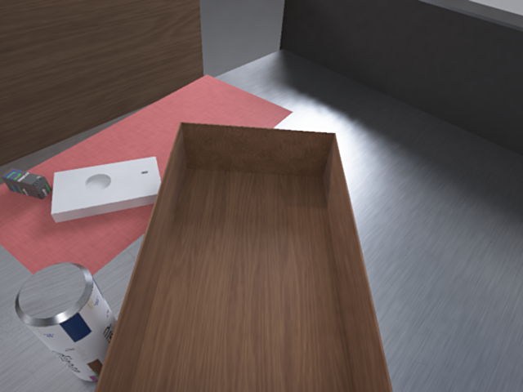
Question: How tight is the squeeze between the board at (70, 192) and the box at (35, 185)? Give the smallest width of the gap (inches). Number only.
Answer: 0.3

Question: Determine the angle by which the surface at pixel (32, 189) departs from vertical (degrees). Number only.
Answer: 0

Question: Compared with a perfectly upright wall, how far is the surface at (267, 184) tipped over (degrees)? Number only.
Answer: 90

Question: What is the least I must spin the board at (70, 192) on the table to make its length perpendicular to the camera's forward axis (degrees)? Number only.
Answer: 19

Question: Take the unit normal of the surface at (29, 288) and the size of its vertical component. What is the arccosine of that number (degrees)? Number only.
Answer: 1

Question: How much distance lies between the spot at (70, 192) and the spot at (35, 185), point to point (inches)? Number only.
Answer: 1.8

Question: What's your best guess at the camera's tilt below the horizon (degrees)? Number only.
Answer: 46

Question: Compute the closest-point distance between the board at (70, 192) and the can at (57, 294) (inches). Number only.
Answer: 6.6

